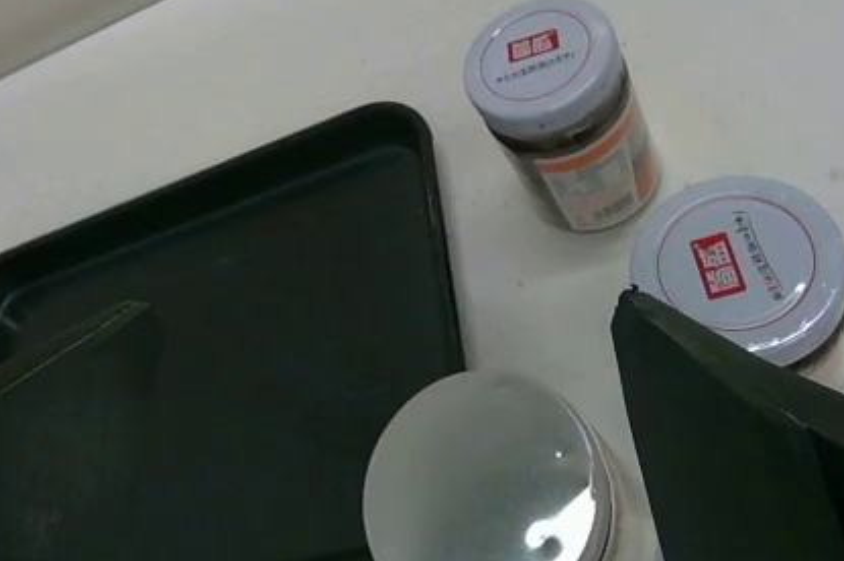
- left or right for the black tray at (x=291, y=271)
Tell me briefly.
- Horizontally, the black tray at (x=291, y=271) is offset from the gripper to the left.
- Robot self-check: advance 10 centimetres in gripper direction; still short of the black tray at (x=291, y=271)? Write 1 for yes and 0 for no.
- 1
